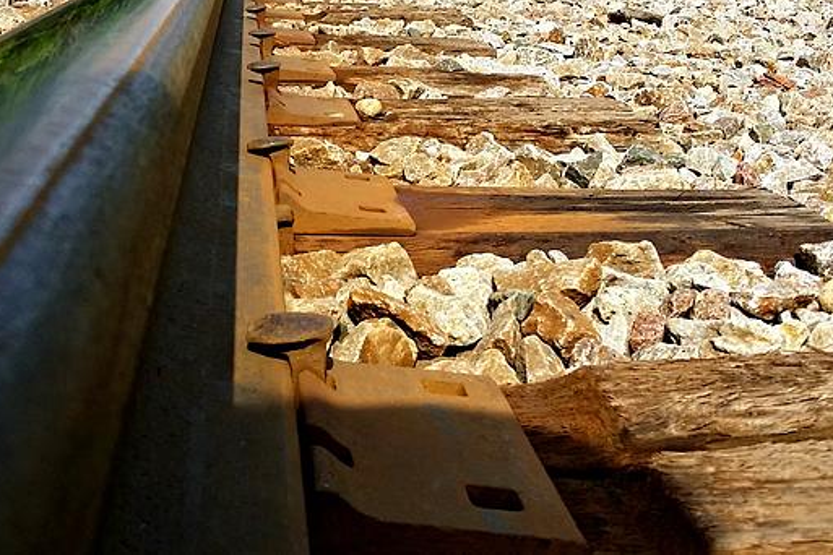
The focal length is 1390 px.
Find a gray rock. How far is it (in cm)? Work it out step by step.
Position in the image: (479, 365)
Edge pixels: (427, 364), (517, 372)
Size in pixels = √((517 − 427)² + (372 − 364)²) = 90 px
Actual size ≈ 6.5 cm
Distance = focal length × actual size / size in pixels = 1390 × 6.5 / 90 = 100.4 cm
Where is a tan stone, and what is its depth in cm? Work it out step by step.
Position in the image: (375, 344)
Edge pixels: (335, 343), (414, 346)
Size in pixels = √((414 − 335)² + (346 − 343)²) = 79 px
Actual size ≈ 5.7 cm
Distance = focal length × actual size / size in pixels = 1390 × 5.7 / 79 = 100.3 cm
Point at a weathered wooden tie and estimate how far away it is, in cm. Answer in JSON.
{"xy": [596, 219], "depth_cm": 107.9}
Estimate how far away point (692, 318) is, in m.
1.036
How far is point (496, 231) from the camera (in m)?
1.066
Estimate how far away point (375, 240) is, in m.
1.054
